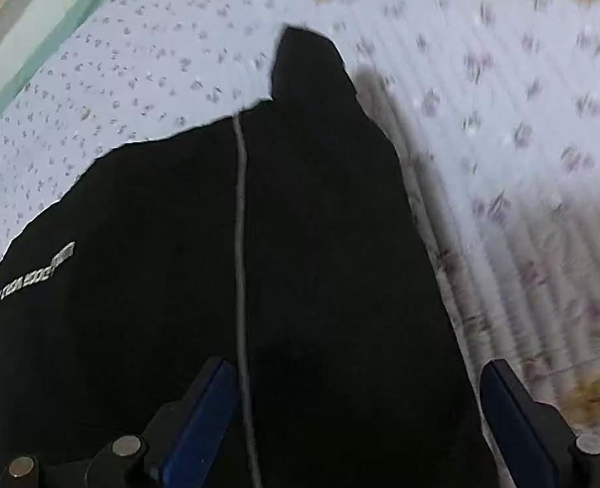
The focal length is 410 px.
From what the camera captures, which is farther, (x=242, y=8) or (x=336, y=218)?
(x=242, y=8)

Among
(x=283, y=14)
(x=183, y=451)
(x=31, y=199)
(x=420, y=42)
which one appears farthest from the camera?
(x=31, y=199)

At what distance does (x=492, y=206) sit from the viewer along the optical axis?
19.3 centimetres

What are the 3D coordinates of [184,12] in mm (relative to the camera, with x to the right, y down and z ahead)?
(-158, -297, 449)

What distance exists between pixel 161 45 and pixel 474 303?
474 millimetres

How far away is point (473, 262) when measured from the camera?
0.191 metres

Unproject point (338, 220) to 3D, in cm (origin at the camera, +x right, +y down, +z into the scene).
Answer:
(1.8, -1.1, 19.0)

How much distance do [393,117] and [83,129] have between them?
461 millimetres

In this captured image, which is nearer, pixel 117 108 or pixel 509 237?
pixel 509 237

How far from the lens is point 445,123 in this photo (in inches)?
8.77

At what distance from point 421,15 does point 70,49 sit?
0.625 metres

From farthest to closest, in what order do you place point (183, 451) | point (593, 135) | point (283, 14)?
point (283, 14) → point (593, 135) → point (183, 451)

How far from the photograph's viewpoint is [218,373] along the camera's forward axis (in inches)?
4.39

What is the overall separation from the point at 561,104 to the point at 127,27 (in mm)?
584

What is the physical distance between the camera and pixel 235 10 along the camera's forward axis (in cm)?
39.1

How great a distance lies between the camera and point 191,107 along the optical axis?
14.91 inches

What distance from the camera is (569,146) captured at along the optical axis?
0.175 meters

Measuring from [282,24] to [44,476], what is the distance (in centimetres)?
37.5

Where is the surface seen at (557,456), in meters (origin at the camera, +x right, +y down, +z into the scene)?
(0.054, 0.046, 0.065)

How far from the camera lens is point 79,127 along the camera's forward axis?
1.687 feet

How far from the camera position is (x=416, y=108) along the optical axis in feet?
0.778

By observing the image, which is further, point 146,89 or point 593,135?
point 146,89

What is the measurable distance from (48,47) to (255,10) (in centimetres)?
56.2
